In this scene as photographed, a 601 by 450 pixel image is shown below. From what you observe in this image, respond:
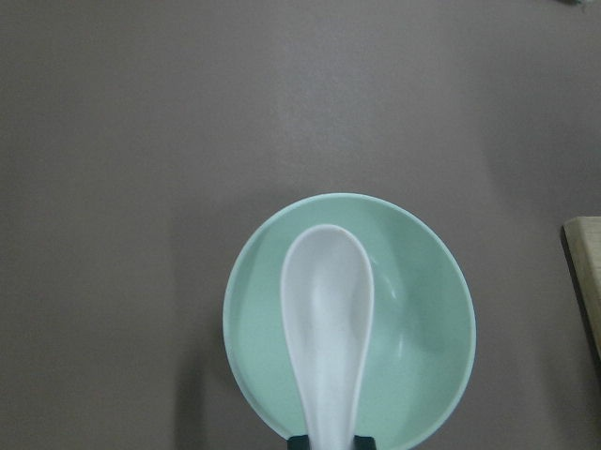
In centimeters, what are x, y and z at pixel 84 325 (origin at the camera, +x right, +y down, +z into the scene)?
(-12.0, 5.5, 24.2)

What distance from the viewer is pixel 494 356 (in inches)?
11.49

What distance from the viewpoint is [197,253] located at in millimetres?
269

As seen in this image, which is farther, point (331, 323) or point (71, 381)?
point (71, 381)

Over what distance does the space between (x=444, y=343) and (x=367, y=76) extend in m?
0.21

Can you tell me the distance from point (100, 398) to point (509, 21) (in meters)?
0.45

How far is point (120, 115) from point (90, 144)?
2.8 centimetres

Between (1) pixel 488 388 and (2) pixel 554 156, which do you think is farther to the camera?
(2) pixel 554 156

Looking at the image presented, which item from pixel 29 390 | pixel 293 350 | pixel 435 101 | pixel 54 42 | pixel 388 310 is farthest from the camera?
pixel 435 101

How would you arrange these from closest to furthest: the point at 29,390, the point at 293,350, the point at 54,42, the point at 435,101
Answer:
the point at 293,350
the point at 29,390
the point at 54,42
the point at 435,101

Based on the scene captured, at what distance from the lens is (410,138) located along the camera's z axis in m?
0.34

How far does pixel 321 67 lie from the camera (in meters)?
0.34

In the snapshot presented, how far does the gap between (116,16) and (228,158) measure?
5.31 inches

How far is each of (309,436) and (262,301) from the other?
0.364 feet

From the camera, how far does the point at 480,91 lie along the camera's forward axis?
369 mm

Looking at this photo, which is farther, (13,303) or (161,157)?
(161,157)

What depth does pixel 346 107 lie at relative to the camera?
331 millimetres

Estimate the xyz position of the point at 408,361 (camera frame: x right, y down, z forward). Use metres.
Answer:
(0.064, 0.080, 0.260)

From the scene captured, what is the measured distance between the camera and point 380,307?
27.5 centimetres

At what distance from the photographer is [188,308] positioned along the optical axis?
257mm

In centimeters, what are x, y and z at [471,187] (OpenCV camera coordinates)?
(13.1, -3.0, 33.4)

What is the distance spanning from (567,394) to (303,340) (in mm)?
236

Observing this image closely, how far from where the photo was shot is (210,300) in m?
0.26
